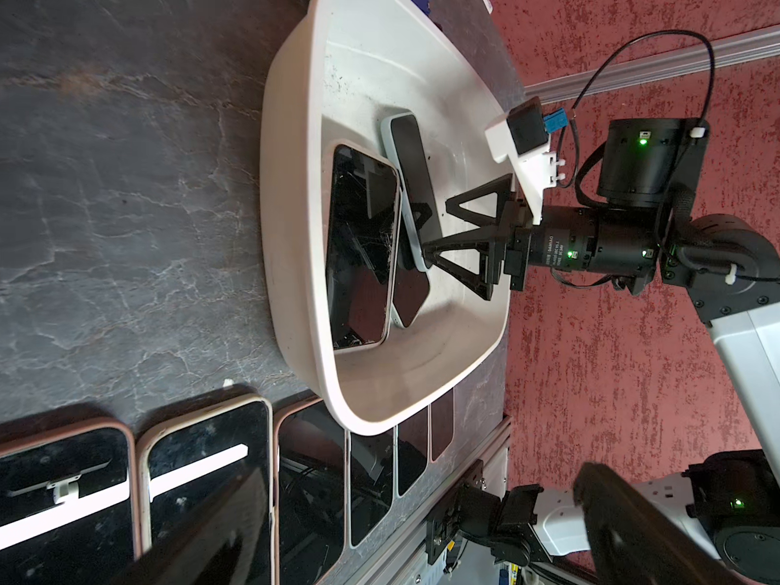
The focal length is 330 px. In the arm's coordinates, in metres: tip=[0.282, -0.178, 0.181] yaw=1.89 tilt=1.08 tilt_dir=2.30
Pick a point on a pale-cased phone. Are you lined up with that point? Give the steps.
Pale-cased phone: at (411, 159)
Where the gripper would land if it went straight down: (150, 376)
Gap right in the picture: about 0.234 m
Gap up in the picture: about 0.156 m
Picture right, in the arm's axes = (cos(yaw), sin(yaw)) = (cos(1.89), sin(1.89)) = (-0.314, 0.949)
Picture up, in the arm's axes = (-sin(yaw), cos(yaw)) = (-0.949, -0.314)
Move = gap right * picture right + gap up * picture up = 0.234 * (-0.314, 0.949) + 0.156 * (-0.949, -0.314) = (-0.222, 0.173) m
New position = tip + move = (0.282, -0.178) + (-0.222, 0.173) = (0.060, -0.005) m
Length of the move = sqrt((-0.222)^2 + 0.173^2) = 0.281 m
Lined up (within 0.02 m)? 0.281 >= 0.02, so no
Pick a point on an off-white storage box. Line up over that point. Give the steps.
Off-white storage box: at (285, 266)
Where the gripper would land if it went straight down: (150, 376)
Gap right in the picture: about 0.048 m
Gap up in the picture: about 0.056 m
Picture right, in the arm's axes = (cos(yaw), sin(yaw)) = (cos(1.89), sin(1.89)) = (-0.314, 0.949)
Picture up, in the arm's axes = (-sin(yaw), cos(yaw)) = (-0.949, -0.314)
Move = gap right * picture right + gap up * picture up = 0.048 * (-0.314, 0.949) + 0.056 * (-0.949, -0.314) = (-0.068, 0.028) m
New position = tip + move = (0.282, -0.178) + (-0.068, 0.028) = (0.214, -0.150) m
Length of the move = sqrt((-0.068)^2 + 0.028^2) = 0.074 m
Already lined up (within 0.02 m)? 0.074 >= 0.02, so no
